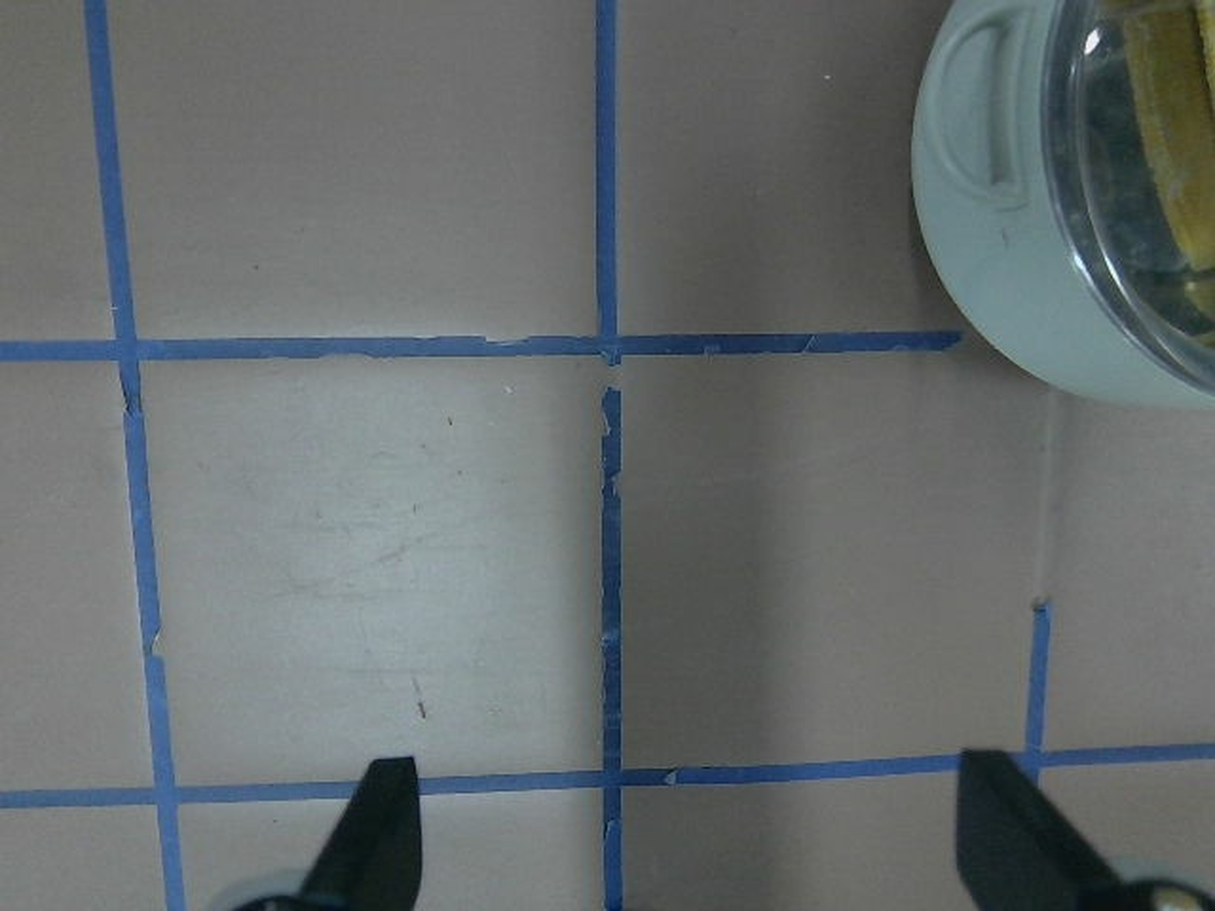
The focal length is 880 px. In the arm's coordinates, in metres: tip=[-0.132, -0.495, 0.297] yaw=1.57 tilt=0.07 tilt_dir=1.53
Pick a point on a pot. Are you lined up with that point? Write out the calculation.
Pot: at (995, 190)
Spot straight below the gripper: (599, 503)
Gap right in the picture ≈ 0.145 m
Gap up in the picture ≈ 0.134 m
Picture right, in the arm's axes = (cos(yaw), sin(yaw)) = (cos(1.57), sin(1.57)) = (0.001, 1.000)
Picture up, in the arm's axes = (-sin(yaw), cos(yaw)) = (-1.000, 0.001)
Move = gap right * picture right + gap up * picture up = 0.145 * (0.001, 1.000) + 0.134 * (-1.000, 0.001) = (-0.134, 0.145) m
Target = tip + move = (-0.132, -0.495) + (-0.134, 0.145) = (-0.266, -0.350) m
Distance to move = sqrt((-0.134)^2 + 0.145^2) = 0.197 m
Lined up (within 0.02 m)? 0.197 >= 0.02, so no
